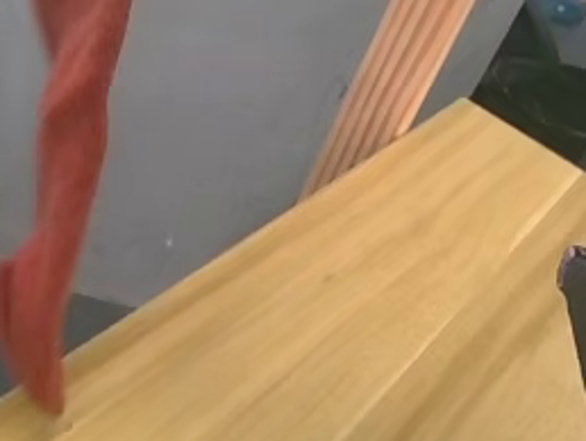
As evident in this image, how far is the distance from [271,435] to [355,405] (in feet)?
0.158

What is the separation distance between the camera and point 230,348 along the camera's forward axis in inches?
16.47

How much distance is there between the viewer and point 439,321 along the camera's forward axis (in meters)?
0.482

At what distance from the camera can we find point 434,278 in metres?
0.511

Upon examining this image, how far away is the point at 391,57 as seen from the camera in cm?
57.9

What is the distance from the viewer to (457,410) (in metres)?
0.432

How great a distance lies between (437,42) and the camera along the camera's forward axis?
56.4 cm

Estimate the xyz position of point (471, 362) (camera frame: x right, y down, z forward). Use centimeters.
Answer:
(8.8, 7.1, 46.2)

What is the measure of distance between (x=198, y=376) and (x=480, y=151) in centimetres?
32.2

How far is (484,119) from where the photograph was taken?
0.685 m

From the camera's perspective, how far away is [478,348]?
18.67 inches

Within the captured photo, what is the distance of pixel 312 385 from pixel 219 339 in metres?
0.048

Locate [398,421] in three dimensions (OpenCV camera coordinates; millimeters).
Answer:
(47, 91, 415)

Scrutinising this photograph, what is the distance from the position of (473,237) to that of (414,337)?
0.365 ft

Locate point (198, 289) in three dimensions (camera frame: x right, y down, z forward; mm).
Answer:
(-47, 34, 445)

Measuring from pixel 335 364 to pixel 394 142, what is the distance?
0.748ft

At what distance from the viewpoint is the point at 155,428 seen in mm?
366
